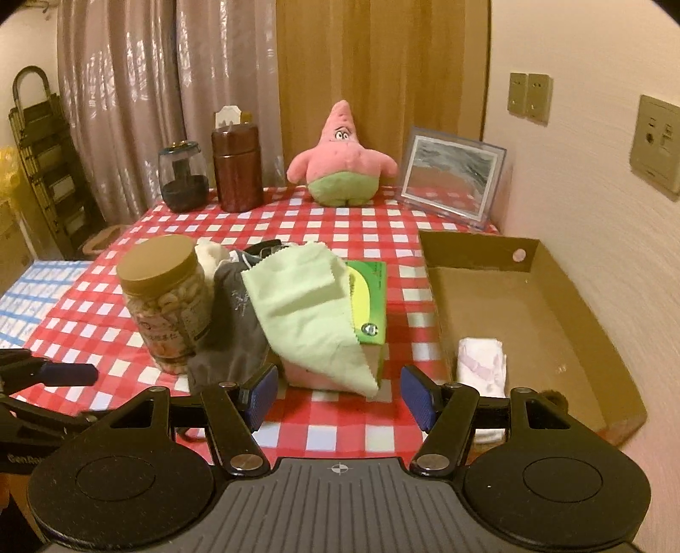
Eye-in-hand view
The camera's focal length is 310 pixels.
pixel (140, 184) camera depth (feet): 5.5
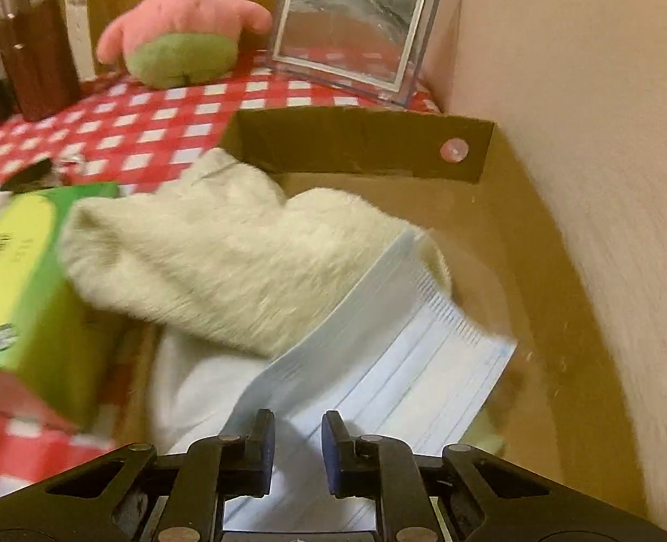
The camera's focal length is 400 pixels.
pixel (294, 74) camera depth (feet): 1.6
